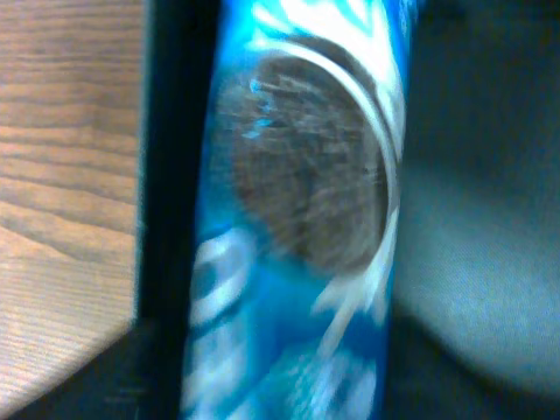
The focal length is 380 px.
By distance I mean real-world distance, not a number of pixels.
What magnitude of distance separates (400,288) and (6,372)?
22.8 cm

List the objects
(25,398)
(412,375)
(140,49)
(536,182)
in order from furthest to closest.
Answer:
1. (25,398)
2. (140,49)
3. (536,182)
4. (412,375)

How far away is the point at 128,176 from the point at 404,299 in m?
0.139

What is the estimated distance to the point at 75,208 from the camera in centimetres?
19.3

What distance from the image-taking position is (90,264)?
0.194 meters

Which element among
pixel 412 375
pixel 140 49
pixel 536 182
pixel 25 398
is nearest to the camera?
pixel 412 375

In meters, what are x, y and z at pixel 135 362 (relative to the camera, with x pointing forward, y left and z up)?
(0.070, 0.027, -0.029)

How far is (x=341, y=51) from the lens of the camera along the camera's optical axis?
0.328 feet

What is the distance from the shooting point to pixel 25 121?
196mm

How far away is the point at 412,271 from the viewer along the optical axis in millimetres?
156

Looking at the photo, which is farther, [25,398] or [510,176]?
[25,398]

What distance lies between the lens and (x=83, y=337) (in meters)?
0.199

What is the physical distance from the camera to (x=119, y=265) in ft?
0.622

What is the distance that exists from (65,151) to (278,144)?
0.143 meters

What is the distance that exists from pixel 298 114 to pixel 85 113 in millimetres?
135

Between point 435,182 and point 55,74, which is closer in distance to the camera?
point 435,182

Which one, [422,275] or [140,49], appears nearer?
[422,275]

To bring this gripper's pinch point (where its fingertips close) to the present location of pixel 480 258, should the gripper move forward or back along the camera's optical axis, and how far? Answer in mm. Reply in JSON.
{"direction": "forward", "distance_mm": 54}

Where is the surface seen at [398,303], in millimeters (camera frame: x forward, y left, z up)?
(159, -49, -39)

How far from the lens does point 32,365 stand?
210 millimetres

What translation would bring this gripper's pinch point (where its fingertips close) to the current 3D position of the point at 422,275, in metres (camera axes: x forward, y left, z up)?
(0.060, -0.061, 0.008)

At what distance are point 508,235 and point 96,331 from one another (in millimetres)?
199

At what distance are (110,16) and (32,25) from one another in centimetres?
4.8

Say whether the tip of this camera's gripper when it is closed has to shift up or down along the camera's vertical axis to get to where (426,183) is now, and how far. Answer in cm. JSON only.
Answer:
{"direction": "up", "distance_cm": 4.5}

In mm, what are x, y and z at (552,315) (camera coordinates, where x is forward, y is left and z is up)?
(145, -102, -40)

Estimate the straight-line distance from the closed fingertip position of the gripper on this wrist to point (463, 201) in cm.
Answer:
9.9

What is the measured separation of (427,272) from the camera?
154mm
